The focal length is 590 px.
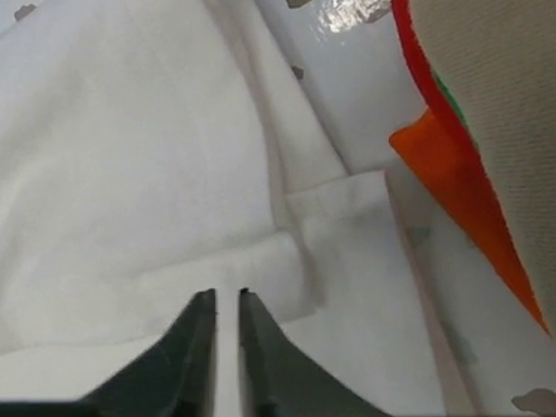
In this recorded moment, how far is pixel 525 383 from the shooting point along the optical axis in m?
0.175

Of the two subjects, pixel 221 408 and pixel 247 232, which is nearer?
pixel 247 232

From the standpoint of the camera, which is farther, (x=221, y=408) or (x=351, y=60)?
(x=221, y=408)

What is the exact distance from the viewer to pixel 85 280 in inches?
8.45

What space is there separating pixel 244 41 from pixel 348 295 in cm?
8.3

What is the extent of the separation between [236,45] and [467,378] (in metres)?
0.121

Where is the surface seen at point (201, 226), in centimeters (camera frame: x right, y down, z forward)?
(-2.6, 0.6, 19.3)

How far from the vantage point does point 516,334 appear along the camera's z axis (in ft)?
0.563

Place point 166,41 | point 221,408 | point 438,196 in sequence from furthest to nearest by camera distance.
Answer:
1. point 221,408
2. point 166,41
3. point 438,196

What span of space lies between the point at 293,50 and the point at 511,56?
0.307 feet

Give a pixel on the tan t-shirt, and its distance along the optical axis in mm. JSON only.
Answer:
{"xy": [549, 93], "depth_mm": 80}

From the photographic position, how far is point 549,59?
0.078 meters

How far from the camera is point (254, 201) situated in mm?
185

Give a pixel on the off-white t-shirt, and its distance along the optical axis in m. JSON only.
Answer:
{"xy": [70, 198], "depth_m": 0.206}

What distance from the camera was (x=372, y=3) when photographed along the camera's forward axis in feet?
0.521

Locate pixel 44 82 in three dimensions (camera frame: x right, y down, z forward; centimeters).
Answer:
(-8.0, -4.3, 19.6)

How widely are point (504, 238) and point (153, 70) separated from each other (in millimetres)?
112

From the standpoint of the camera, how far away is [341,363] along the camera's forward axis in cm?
19.2

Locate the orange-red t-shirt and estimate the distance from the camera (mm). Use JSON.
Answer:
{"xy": [459, 190], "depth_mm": 154}

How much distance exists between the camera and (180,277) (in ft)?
0.661
